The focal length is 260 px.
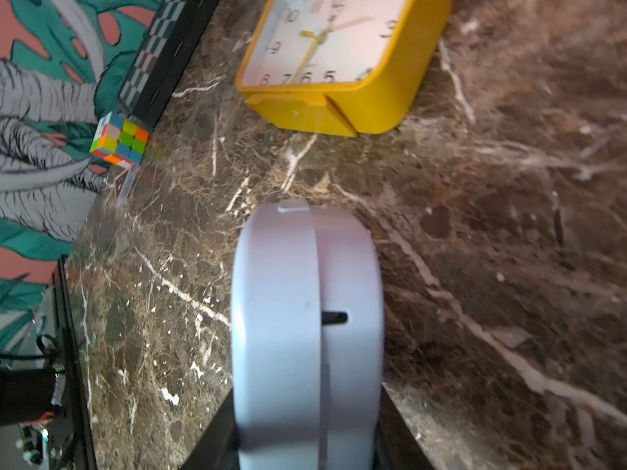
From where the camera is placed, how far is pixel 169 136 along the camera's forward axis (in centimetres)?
38.6

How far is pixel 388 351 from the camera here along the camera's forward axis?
145 millimetres

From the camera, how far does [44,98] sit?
0.46m

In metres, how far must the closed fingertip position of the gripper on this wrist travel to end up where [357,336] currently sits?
0.04

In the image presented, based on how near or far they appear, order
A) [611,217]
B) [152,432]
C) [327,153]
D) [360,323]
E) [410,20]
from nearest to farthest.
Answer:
1. [360,323]
2. [611,217]
3. [410,20]
4. [327,153]
5. [152,432]

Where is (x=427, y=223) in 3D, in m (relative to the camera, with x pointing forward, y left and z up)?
(0.152, -0.064, 0.006)

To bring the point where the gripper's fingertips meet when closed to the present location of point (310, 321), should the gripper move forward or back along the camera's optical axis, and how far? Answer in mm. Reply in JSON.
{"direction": "back", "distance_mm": 31}

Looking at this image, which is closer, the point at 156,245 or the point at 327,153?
the point at 327,153

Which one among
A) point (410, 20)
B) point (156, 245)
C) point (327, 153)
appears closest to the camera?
point (410, 20)

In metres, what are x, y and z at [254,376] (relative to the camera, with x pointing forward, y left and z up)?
(0.063, 0.015, -0.032)

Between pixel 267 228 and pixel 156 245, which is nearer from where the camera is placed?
pixel 267 228

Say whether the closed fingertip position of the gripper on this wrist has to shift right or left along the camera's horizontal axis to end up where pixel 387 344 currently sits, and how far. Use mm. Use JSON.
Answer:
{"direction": "right", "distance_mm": 44}

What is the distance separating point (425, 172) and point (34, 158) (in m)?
0.67

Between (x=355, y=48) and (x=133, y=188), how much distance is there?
1.309ft

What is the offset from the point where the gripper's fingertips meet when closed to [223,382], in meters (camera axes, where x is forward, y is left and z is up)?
(0.111, 0.069, -0.057)

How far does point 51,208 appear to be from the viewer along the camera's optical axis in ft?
1.69

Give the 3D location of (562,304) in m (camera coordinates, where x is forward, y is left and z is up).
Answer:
(0.113, -0.104, -0.027)

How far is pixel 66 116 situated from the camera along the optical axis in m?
0.48

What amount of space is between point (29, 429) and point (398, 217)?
1.786ft

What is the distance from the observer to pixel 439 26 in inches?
6.72

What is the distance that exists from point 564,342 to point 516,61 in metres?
0.13

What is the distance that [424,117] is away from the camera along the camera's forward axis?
0.556 ft

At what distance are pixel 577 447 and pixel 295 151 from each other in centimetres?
22.0

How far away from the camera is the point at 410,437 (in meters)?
0.07

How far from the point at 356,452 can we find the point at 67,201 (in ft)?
2.32

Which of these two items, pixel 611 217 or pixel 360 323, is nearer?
pixel 360 323

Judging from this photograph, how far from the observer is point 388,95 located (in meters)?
0.16
